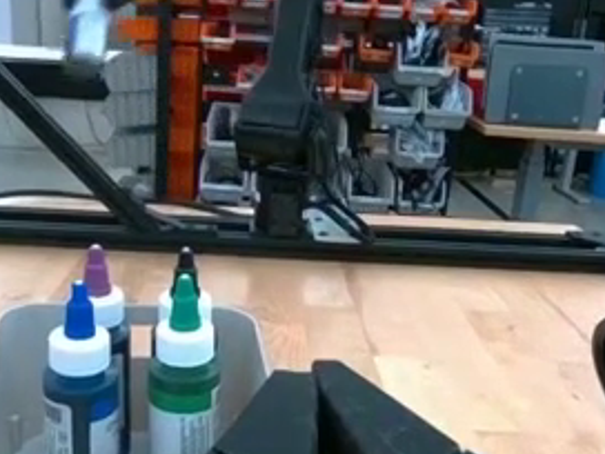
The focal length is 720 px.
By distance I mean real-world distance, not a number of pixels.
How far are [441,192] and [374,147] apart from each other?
0.829 ft

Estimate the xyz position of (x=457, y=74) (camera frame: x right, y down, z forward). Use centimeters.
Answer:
(46.9, -46.6, 228.5)

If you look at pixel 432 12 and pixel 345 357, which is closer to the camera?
pixel 345 357

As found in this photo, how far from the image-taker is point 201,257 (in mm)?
712

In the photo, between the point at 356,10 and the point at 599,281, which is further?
the point at 356,10

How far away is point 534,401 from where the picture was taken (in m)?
0.492

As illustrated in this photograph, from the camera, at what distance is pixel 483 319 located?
619 mm

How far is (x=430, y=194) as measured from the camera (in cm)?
231.4

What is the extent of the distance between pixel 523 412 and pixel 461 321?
0.139m

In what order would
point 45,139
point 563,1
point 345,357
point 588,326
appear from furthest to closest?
1. point 563,1
2. point 45,139
3. point 588,326
4. point 345,357

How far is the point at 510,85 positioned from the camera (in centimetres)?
225.3

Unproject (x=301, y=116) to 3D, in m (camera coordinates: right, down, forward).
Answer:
(-0.003, -0.104, 0.694)

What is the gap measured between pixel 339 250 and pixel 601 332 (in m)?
0.393

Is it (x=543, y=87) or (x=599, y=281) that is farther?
(x=543, y=87)

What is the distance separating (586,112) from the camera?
226.0 centimetres

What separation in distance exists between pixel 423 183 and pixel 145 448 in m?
2.004

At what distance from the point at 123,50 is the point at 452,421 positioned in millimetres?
2335

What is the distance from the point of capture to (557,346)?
0.582 metres

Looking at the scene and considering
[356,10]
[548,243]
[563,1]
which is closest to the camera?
[548,243]

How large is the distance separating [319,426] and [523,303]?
0.607 metres

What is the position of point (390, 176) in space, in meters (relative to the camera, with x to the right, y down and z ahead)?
(0.273, -0.156, 2.328)

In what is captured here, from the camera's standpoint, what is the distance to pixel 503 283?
0.707 m

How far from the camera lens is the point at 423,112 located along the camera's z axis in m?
2.225
